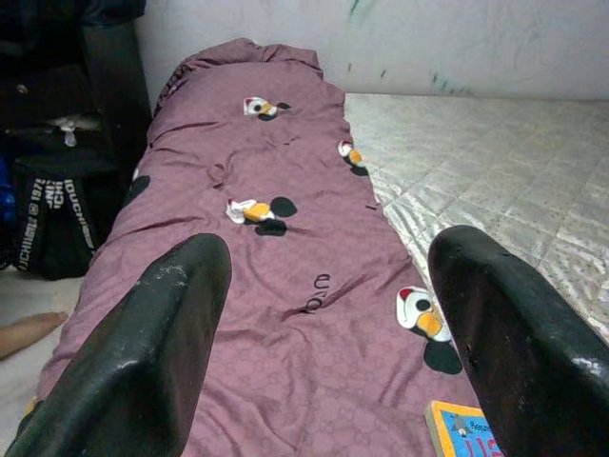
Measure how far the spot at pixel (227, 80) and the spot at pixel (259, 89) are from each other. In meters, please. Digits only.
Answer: 0.088
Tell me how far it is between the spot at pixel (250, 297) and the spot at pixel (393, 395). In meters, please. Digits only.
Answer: 0.216
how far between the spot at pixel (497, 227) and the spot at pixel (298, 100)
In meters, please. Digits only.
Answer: 0.606
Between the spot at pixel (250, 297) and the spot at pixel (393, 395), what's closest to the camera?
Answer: spot at pixel (393, 395)
